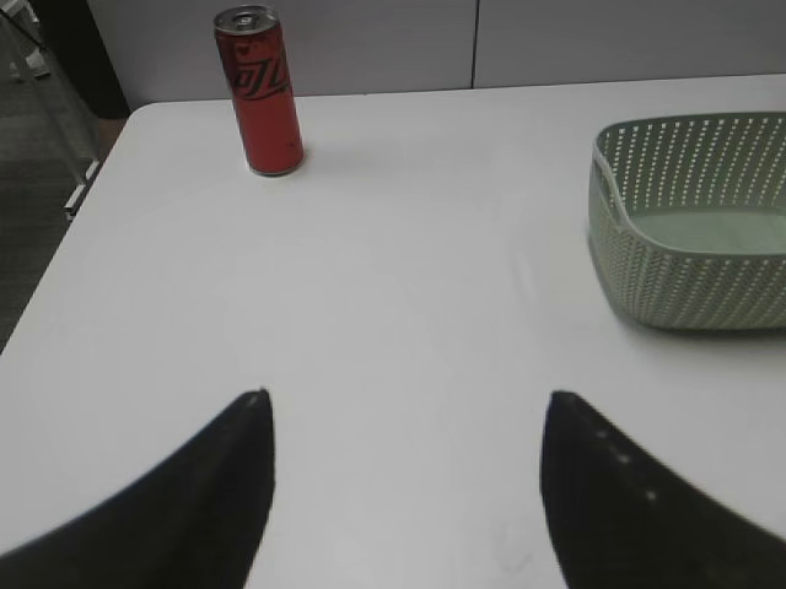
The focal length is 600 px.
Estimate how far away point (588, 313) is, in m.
0.463
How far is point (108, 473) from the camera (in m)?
0.368
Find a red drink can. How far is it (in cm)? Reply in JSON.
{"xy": [260, 91], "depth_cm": 51.7}
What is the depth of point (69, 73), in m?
0.645
